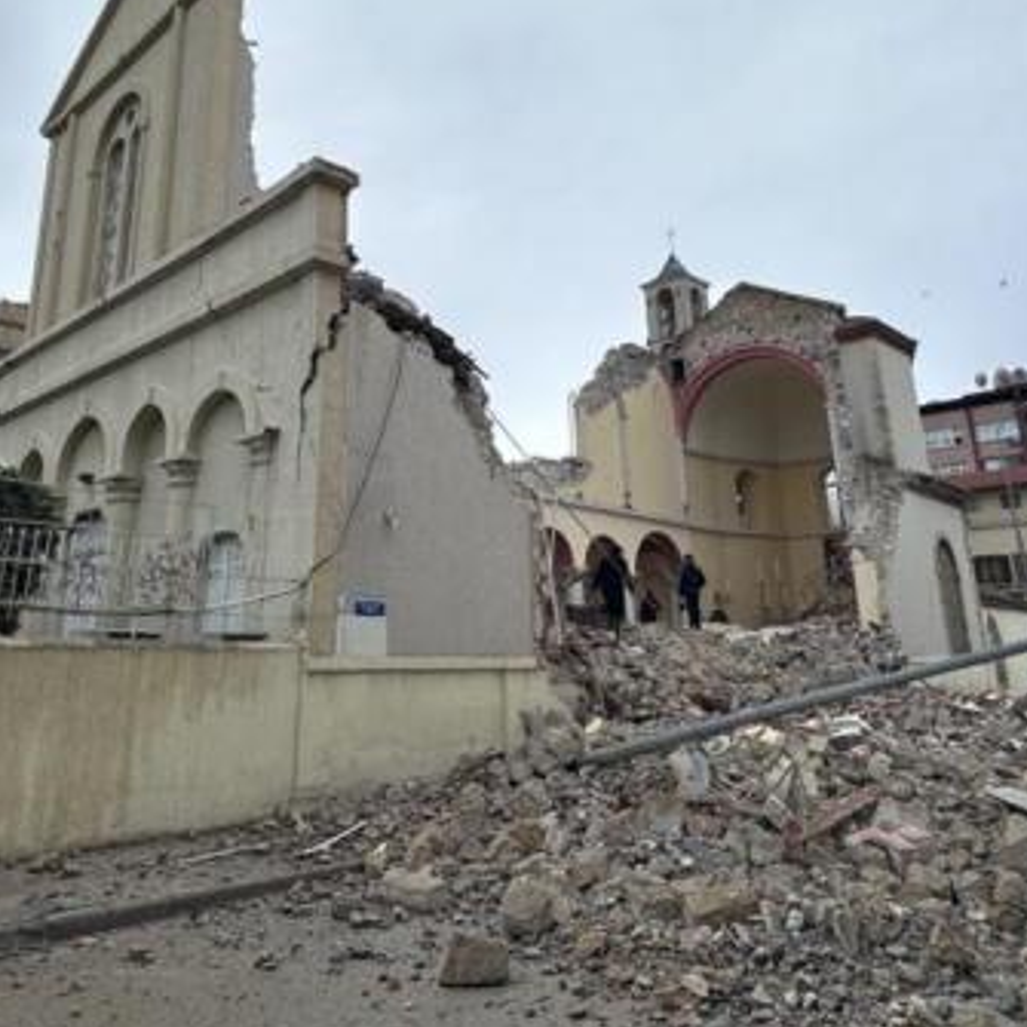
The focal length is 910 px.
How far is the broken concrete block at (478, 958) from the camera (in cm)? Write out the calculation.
Opposite edges: (438, 968), (511, 968)
Real span ≈ 38.6 cm
Span in pixels = 511 − 438 = 73 px
Depth = focal length × real span ÷ span in pixels = 910 × 38.6 ÷ 73 = 481.2 cm
